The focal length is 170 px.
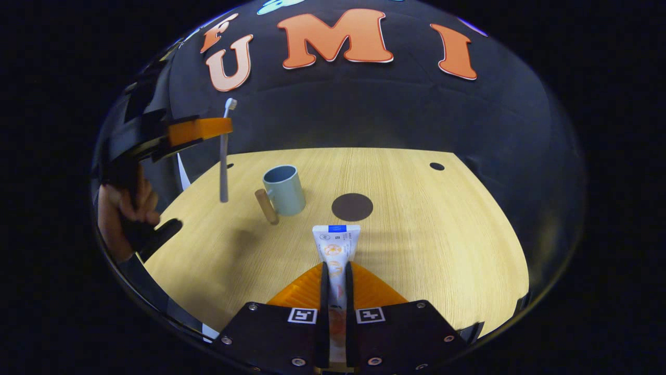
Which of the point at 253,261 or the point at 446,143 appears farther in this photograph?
the point at 446,143

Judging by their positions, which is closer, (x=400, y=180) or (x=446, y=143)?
(x=400, y=180)

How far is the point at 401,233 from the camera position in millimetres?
286

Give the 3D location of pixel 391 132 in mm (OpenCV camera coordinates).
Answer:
(203, -243, 533)

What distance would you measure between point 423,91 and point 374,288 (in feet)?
1.941

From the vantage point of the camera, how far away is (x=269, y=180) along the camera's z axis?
1.100 ft

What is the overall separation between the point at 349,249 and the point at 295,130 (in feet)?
1.893

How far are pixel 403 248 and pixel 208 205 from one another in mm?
522

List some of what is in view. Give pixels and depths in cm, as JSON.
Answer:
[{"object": "wooden desk", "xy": [416, 234], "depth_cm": 27.9}, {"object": "toothpaste", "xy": [335, 247], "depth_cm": 14.9}, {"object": "black cloth wall", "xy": [364, 115], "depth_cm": 50.5}]

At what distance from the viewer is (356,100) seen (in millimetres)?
470

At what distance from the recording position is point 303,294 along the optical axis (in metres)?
0.091

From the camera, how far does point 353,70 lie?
1.269 feet

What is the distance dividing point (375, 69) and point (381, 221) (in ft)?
1.650

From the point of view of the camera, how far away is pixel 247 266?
0.818 feet

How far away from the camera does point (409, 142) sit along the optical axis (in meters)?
0.546

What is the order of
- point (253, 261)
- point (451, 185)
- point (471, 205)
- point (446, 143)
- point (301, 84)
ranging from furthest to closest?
point (446, 143)
point (301, 84)
point (451, 185)
point (471, 205)
point (253, 261)

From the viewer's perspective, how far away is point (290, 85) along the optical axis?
0.453 m

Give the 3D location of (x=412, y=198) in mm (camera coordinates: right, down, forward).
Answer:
(183, 14, 362)
